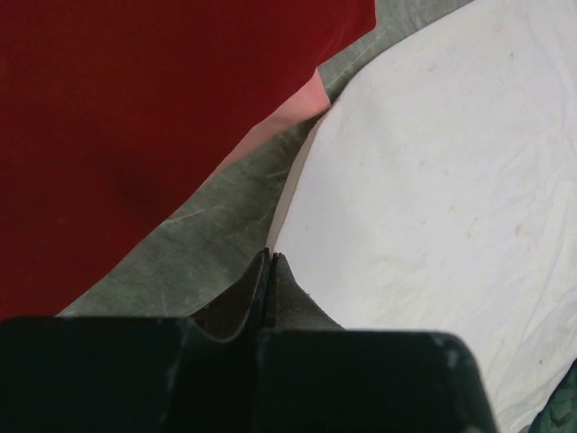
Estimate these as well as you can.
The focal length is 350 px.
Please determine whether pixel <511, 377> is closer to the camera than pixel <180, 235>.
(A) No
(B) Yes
(A)
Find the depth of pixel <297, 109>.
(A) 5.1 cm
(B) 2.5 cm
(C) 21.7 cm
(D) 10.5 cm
(C)
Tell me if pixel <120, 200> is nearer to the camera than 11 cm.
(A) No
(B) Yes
(A)
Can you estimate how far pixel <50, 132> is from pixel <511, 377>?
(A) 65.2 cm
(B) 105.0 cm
(A)
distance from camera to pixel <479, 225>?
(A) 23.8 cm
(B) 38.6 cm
(B)
